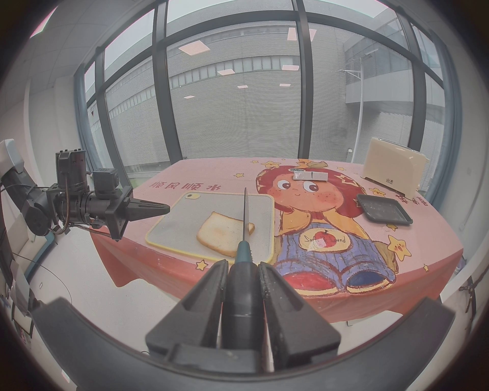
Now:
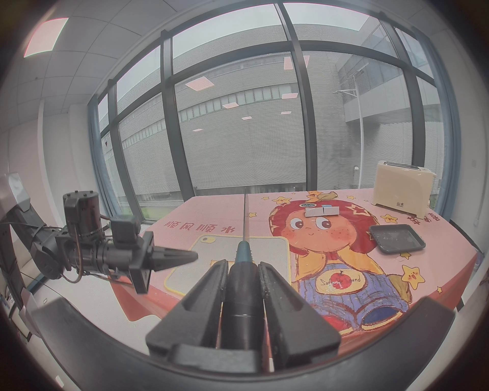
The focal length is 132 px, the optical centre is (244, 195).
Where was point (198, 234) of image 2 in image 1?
[183, 191]
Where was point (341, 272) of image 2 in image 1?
[325, 231]
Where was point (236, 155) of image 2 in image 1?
[229, 125]
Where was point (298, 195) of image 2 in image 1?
[288, 161]
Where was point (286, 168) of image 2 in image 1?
[279, 142]
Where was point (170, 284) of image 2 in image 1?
[151, 238]
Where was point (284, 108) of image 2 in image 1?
[283, 80]
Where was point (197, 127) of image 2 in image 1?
[189, 94]
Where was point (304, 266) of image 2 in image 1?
[288, 222]
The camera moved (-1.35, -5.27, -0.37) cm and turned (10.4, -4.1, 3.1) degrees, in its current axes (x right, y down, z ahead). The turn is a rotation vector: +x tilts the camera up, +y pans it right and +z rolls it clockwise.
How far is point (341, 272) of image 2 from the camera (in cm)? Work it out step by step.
Match in image 1: (325, 231)
Lens distortion: too large to triangulate
Depth by eye: about 19.7 cm
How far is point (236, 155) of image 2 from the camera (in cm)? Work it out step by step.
Match in image 1: (229, 125)
Lens distortion: too large to triangulate
Depth by eye: about 131.9 cm
